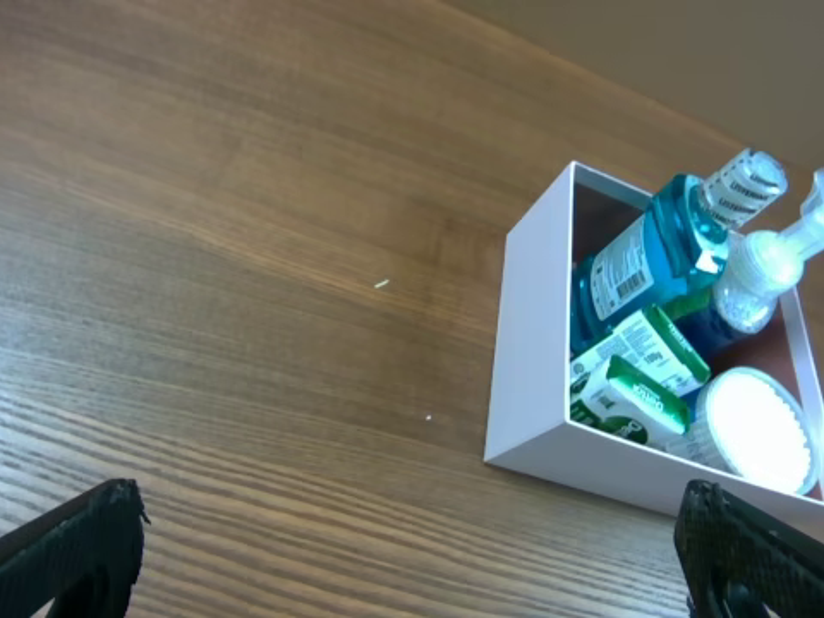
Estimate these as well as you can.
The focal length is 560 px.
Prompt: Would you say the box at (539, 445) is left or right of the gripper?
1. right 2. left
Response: 1. right

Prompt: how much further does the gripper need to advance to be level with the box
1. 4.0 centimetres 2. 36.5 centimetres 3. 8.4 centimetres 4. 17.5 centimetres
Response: 4. 17.5 centimetres

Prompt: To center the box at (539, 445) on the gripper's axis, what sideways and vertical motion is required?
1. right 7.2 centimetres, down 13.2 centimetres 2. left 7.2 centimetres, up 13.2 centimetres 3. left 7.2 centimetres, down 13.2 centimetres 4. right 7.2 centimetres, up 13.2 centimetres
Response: 1. right 7.2 centimetres, down 13.2 centimetres

